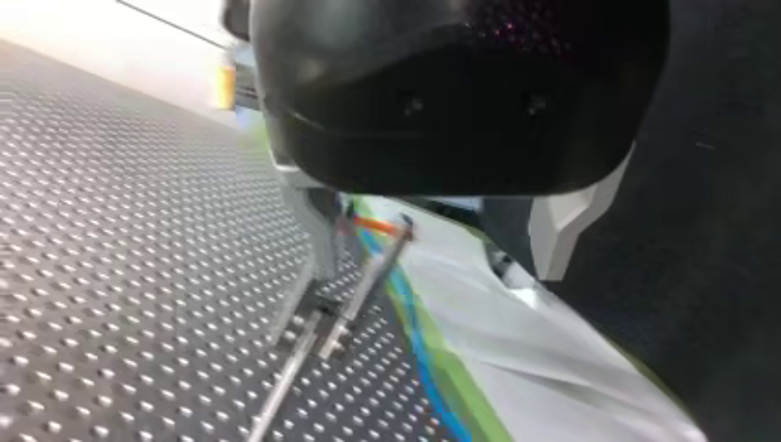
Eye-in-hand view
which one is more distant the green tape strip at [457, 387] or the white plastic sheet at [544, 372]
the white plastic sheet
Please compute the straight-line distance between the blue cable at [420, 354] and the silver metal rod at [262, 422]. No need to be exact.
27 centimeters
